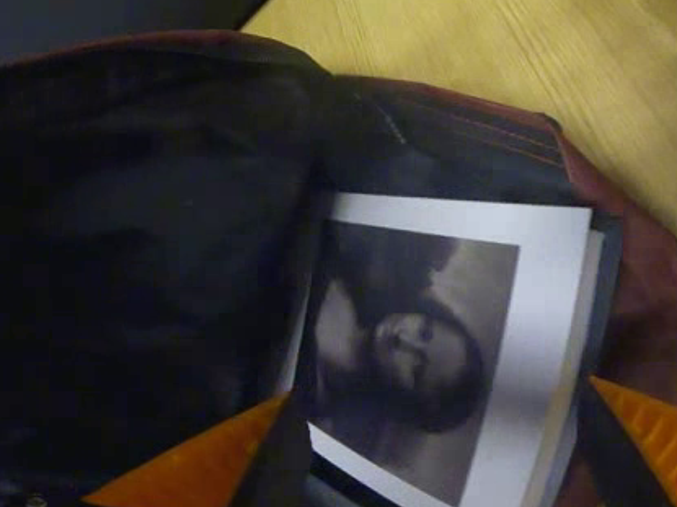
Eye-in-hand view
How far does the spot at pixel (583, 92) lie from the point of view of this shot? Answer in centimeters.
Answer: 25.3 cm.
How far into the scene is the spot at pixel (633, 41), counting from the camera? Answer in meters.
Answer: 0.230 m.
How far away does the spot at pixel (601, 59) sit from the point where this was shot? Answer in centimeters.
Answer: 24.5 cm.
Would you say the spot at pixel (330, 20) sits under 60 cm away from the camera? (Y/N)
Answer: Y.
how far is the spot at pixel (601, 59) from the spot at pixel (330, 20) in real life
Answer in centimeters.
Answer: 26.6 cm.
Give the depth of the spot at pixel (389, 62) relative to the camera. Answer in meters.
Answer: 0.364 m.
